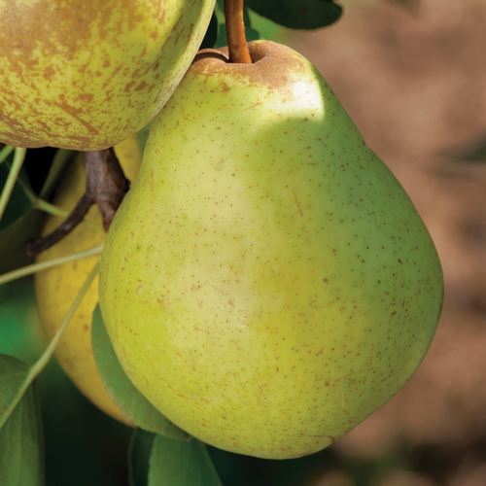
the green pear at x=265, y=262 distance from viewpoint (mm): 174
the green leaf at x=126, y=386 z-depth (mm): 217
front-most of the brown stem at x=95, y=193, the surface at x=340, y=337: surface at x=340, y=337
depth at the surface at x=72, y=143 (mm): 166
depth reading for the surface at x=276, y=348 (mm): 175
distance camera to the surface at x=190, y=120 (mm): 183
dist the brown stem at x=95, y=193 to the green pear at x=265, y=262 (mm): 73
